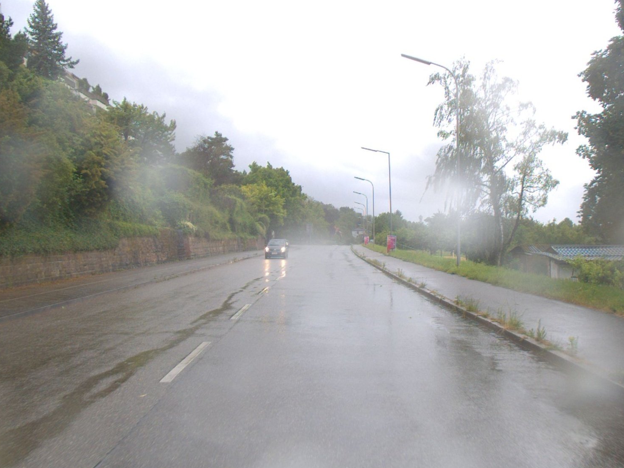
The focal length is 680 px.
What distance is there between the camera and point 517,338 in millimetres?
10491

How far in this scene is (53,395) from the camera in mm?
6915

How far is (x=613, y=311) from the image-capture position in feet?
40.1

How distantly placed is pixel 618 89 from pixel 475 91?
33.4 m

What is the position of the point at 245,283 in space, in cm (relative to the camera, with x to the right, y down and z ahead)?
(-224, 159, 2312)

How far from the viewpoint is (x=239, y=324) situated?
12.2 meters

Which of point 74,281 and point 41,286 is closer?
point 41,286

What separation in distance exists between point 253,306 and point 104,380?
26.1ft

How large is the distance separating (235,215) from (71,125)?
160ft

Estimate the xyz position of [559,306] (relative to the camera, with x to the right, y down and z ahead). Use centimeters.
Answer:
(480, 134, 1303)

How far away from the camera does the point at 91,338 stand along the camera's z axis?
10.7 metres

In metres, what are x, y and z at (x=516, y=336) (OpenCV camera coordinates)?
(3.22, 1.53, 10.55)

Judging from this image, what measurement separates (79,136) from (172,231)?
16158mm

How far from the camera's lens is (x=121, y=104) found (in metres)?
61.5

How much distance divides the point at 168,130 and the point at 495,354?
54769mm

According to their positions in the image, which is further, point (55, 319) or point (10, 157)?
point (10, 157)

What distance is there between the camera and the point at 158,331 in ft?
37.5

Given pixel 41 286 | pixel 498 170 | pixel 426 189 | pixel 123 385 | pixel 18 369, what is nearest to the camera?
pixel 123 385

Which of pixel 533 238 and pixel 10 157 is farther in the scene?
pixel 533 238

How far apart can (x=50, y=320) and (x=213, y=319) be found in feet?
10.9

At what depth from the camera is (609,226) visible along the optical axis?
19840 mm

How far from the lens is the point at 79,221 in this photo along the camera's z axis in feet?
90.0

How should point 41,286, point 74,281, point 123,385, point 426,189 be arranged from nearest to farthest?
point 123,385 < point 41,286 < point 74,281 < point 426,189
